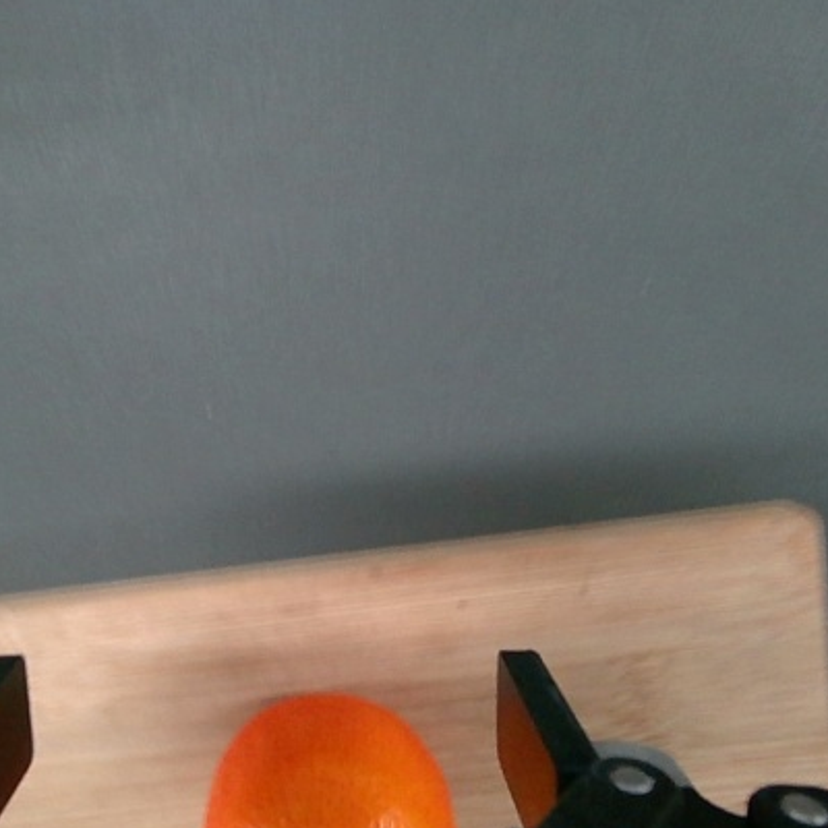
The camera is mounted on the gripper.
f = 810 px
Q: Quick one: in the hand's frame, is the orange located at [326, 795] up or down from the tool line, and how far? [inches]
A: Down by 1.4 in.
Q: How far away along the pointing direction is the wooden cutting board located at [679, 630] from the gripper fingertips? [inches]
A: 2.6 in.
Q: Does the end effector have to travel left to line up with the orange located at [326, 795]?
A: No.
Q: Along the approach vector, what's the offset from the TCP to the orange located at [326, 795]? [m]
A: 0.024 m.
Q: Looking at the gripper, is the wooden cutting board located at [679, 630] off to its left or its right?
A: Right.
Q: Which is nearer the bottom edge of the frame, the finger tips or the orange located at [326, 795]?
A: The orange located at [326, 795].
